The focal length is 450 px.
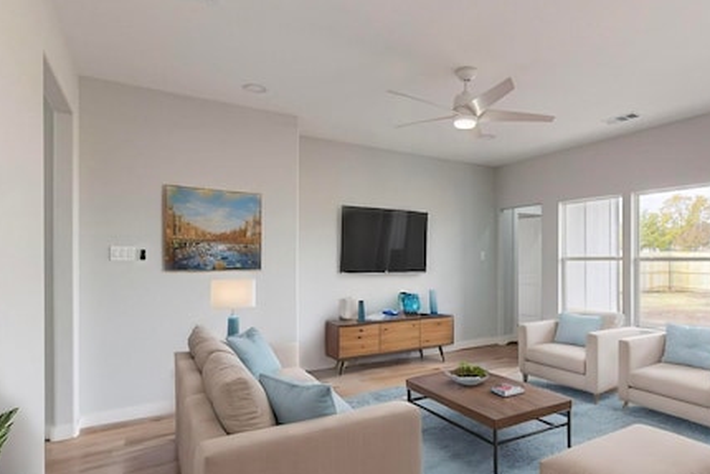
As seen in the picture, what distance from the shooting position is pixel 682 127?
4.28 meters

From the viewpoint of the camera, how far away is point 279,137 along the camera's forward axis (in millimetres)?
4581

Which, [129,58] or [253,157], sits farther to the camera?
[253,157]

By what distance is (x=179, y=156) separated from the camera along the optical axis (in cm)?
420

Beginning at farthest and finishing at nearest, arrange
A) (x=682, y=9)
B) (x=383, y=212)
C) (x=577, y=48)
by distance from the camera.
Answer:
(x=383, y=212), (x=577, y=48), (x=682, y=9)

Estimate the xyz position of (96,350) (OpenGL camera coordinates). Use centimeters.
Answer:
(-203, -92, -389)

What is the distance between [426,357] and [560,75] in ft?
12.6

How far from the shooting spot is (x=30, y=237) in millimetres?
2290

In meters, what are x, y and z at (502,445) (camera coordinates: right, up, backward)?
(1.01, -1.41, -2.90)

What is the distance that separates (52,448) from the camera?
11.2 ft

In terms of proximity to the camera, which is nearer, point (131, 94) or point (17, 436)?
point (17, 436)

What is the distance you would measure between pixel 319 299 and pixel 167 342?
5.94 ft

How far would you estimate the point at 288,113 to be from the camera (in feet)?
15.0

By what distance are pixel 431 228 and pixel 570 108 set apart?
8.44 feet

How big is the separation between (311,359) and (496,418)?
3.10 meters

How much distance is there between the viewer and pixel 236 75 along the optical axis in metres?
3.72

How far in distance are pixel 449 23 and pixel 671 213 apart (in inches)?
136

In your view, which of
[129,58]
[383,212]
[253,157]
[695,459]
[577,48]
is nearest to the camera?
[695,459]

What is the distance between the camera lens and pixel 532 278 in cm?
690

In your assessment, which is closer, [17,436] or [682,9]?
[17,436]

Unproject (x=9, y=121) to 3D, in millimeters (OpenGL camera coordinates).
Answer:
(-1325, 443, -1979)

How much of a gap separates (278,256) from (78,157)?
1.75 meters

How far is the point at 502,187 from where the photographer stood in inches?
260
